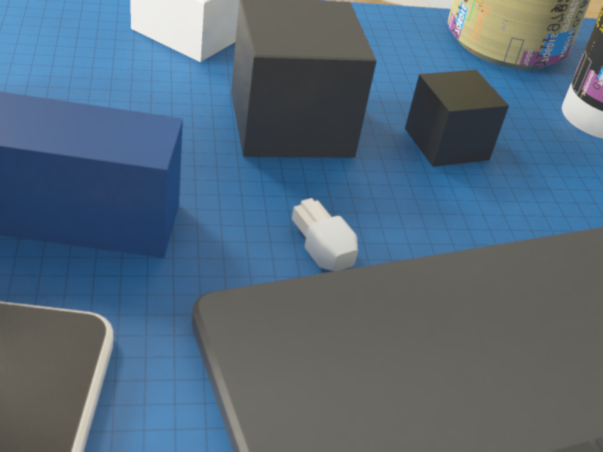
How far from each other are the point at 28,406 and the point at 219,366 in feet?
0.20

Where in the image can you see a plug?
(325,236)

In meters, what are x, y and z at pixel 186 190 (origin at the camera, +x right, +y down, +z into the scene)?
(-0.050, -0.015, 0.352)

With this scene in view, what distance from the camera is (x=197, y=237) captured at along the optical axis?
0.33 m

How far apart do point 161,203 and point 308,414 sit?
0.318 ft

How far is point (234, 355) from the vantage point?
27.3cm

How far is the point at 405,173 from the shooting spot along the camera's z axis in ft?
1.26

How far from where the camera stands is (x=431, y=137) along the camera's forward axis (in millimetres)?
387

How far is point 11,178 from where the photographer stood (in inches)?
11.72

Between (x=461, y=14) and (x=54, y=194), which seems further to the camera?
(x=461, y=14)

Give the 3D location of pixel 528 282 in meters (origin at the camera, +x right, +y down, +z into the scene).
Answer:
(0.089, 0.022, 0.320)

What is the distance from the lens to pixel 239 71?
1.255ft

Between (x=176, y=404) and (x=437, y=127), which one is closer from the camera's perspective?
(x=176, y=404)

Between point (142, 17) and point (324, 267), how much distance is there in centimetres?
19.8

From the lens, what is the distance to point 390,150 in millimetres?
395

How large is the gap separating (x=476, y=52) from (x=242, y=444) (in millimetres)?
303

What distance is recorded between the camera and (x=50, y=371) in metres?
0.26

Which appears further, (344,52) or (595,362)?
(344,52)
